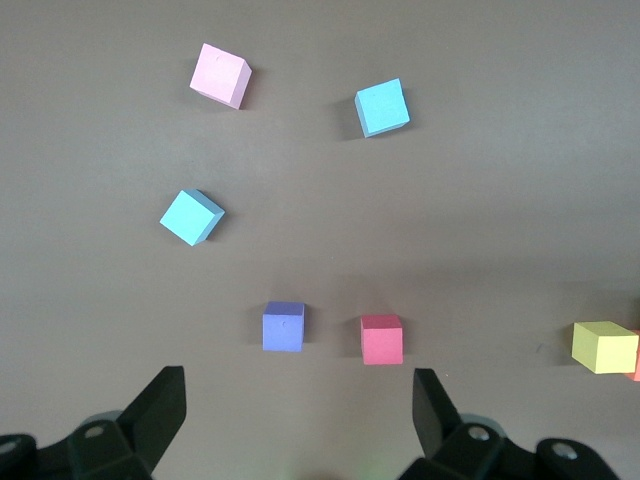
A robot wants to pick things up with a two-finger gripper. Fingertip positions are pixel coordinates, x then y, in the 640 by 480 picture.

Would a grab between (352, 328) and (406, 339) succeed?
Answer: Yes

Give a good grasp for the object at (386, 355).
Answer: [[356, 339], [403, 337]]

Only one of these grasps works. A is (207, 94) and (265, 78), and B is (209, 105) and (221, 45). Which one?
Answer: B

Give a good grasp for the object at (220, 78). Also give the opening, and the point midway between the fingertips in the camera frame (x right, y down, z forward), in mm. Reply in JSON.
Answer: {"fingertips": [[210, 107], [235, 51]], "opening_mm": 88, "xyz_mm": [-146, -241, 564]}

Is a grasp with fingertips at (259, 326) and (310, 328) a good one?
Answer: Yes

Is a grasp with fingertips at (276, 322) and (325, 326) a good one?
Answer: No

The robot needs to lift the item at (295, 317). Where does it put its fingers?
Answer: [[259, 324], [310, 325]]

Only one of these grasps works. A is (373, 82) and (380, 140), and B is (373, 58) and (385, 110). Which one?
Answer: A

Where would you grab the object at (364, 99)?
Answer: [[354, 118], [407, 102]]

